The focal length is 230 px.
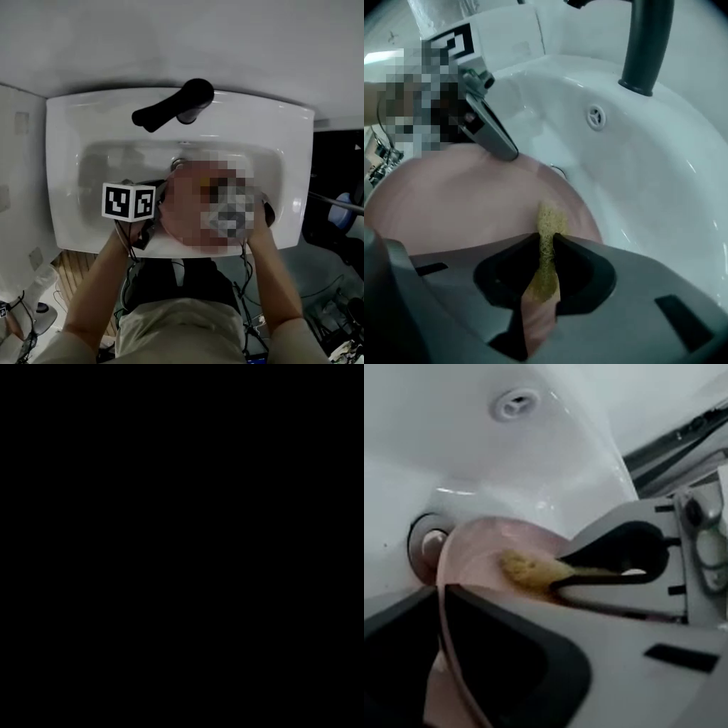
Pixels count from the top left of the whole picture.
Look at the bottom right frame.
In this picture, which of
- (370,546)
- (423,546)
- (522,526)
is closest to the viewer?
(370,546)

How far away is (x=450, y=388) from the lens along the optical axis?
0.301ft

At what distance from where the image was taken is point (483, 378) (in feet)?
0.321

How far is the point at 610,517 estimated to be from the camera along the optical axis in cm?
22.6

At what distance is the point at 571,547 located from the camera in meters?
0.223

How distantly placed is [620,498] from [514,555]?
24.4cm

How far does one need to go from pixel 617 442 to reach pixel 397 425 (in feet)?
1.827

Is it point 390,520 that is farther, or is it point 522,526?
point 522,526

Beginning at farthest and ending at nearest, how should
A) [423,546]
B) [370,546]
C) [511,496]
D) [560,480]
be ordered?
1. [560,480]
2. [511,496]
3. [423,546]
4. [370,546]

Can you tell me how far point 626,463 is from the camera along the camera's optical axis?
65.3 cm

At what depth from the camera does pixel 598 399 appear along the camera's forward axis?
0.355 m

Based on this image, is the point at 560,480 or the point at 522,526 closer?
the point at 522,526

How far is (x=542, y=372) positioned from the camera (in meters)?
0.121

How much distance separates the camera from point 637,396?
395 millimetres

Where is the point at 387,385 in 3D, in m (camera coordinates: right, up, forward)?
(-0.067, 0.074, 0.068)

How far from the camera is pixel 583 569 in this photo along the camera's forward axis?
0.227 m

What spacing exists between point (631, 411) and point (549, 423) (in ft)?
1.176

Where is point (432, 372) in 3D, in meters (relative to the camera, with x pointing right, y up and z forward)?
(-0.047, 0.082, 0.077)

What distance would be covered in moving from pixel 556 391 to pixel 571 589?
0.506 ft

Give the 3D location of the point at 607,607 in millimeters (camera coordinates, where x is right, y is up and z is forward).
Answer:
(48, -47, 195)

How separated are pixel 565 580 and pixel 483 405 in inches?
6.12

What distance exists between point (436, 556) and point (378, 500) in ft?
0.210

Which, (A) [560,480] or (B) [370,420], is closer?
(B) [370,420]
